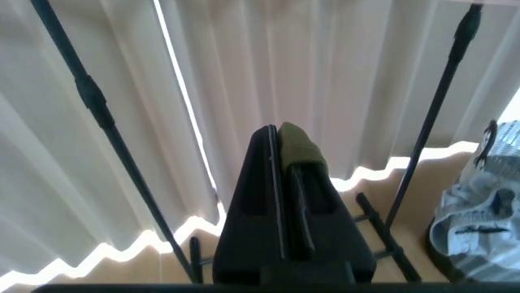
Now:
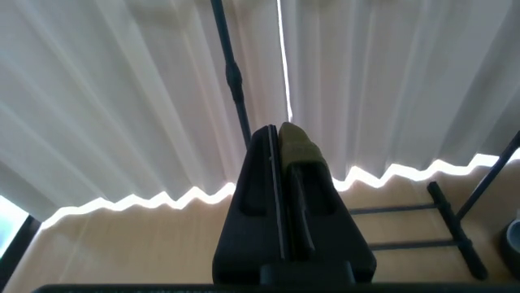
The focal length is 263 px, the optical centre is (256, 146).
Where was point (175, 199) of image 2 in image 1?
[75, 265]
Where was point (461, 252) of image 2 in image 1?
[396, 262]
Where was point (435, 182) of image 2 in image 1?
[362, 193]
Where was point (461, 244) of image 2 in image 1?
[394, 253]
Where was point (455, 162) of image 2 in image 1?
[374, 167]
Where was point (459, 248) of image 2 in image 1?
[393, 258]
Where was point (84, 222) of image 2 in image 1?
out of view
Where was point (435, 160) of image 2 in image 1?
[356, 168]
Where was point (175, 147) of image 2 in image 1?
[63, 199]
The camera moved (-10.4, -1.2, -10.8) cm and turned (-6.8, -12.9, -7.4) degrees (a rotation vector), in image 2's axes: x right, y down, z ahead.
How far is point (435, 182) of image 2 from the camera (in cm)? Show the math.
In image 1: (362, 193)
Lens distortion: small
Corrected for the turn = (362, 193) rotated by (6.8, 12.9, 7.4) degrees = (430, 184)
Disparity in x = 430 - 435 = -5 px, too small to triangulate
Depth by eye ~ 116.7 cm
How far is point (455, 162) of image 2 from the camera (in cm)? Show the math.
In image 1: (374, 167)
Lens distortion: small
Corrected for the turn = (374, 167) rotated by (6.8, 12.9, 7.4) degrees = (451, 158)
Disparity in x = 451 - 455 = -4 px, too small to triangulate
Depth by eye ~ 116.9 cm
